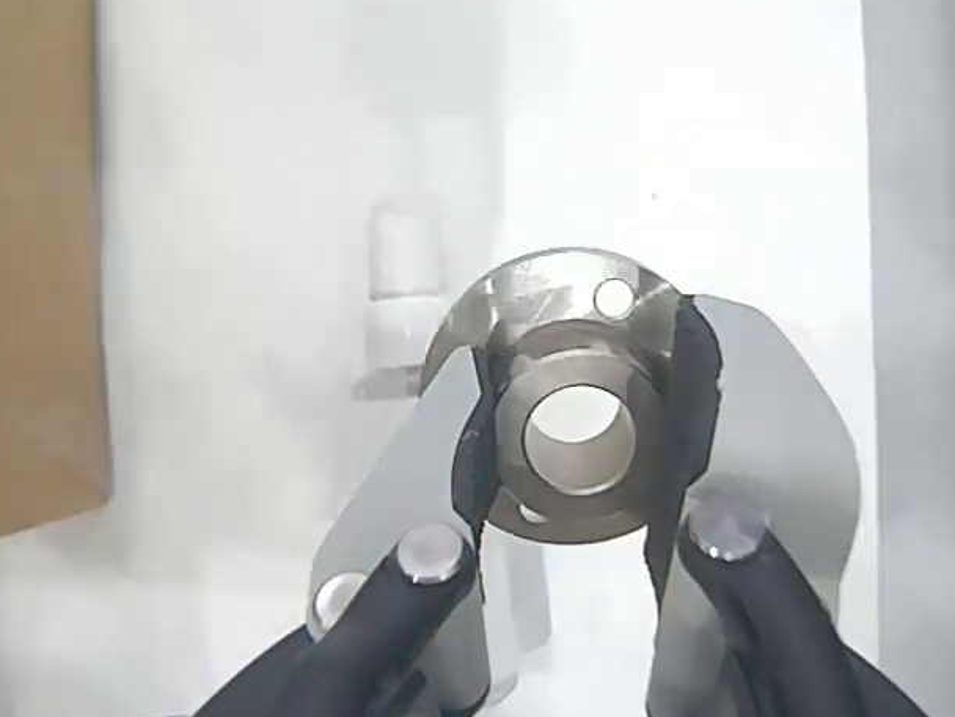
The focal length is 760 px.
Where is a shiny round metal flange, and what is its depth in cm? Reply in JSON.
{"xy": [561, 327], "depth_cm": 12.6}
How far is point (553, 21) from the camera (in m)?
0.217
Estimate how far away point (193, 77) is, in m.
0.253
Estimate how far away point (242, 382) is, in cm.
25.8
